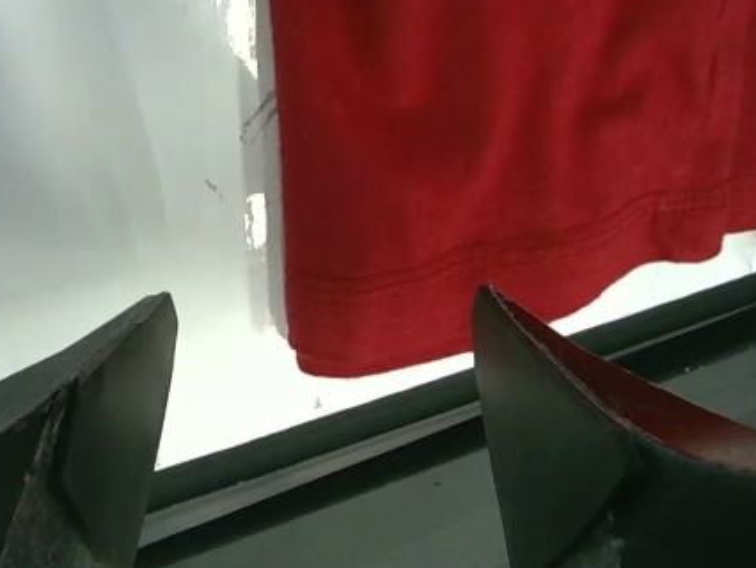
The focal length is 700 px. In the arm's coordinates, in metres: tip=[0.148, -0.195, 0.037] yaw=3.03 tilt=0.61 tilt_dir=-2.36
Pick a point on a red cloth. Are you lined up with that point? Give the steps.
Red cloth: at (579, 27)
Going straight down, the gripper lands at: (284, 268)
Offset right in the image ≈ 0.075 m
Offset up in the image ≈ 0.053 m
Image right, in the arm's axes = (cos(yaw), sin(yaw)) = (cos(3.03), sin(3.03)) = (-0.994, 0.111)
Image up, in the arm's axes = (-sin(yaw), cos(yaw)) = (-0.111, -0.994)
Move = offset right × image right + offset up × image up = 0.075 × (-0.994, 0.111) + 0.053 × (-0.111, -0.994) = (-0.080, -0.044) m
Goal = tip + move = (0.148, -0.195) + (-0.080, -0.044) = (0.068, -0.239) m
Length of the move = √((-0.080)² + (-0.044)²) = 0.091 m
Lined up (within 0.02 m)? 0.091 ≥ 0.02, so no
